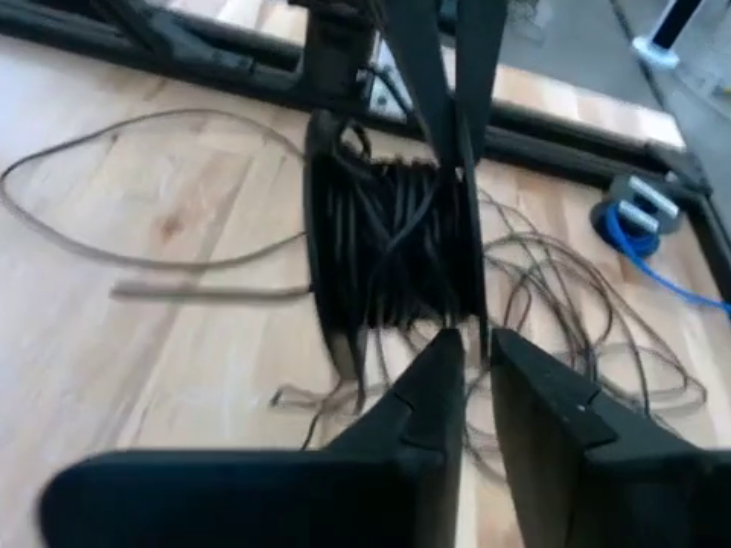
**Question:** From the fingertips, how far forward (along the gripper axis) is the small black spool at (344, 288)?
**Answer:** 1.3 centimeters

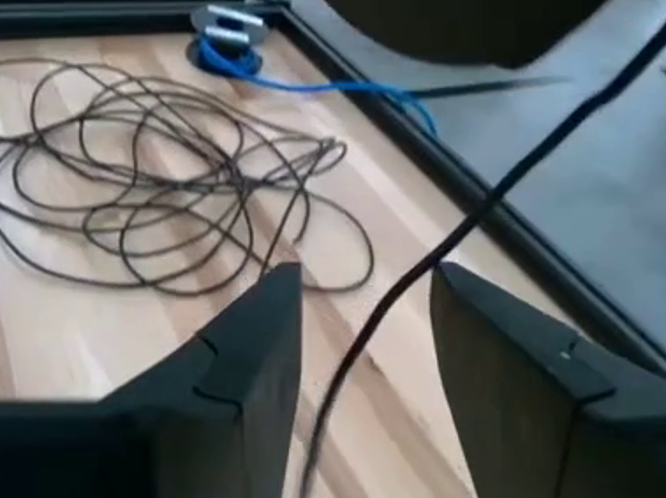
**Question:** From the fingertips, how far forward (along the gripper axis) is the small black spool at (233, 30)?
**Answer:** 40.9 centimeters

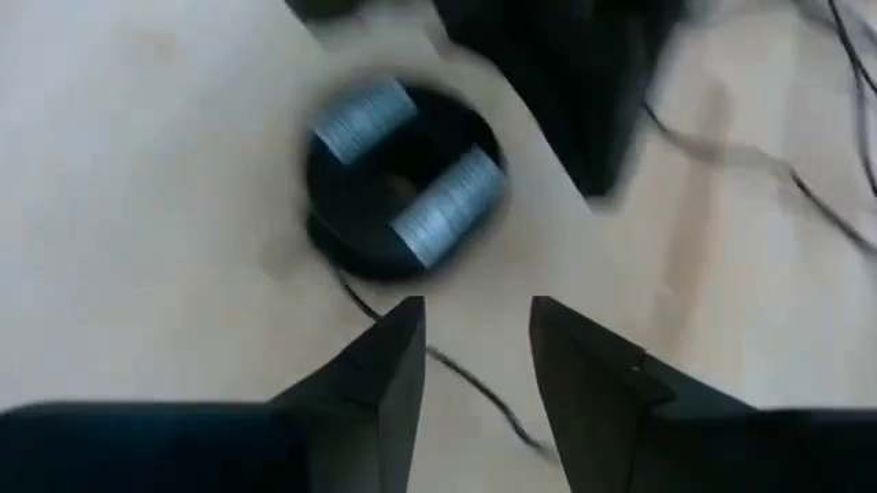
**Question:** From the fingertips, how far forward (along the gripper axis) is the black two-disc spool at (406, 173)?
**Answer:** 5.4 centimeters

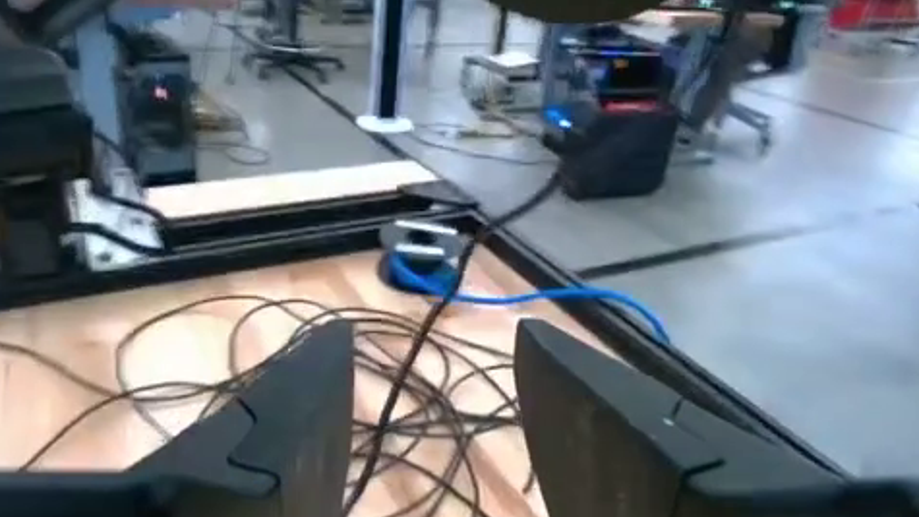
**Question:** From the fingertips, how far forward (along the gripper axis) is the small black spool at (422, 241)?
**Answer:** 38.7 centimeters

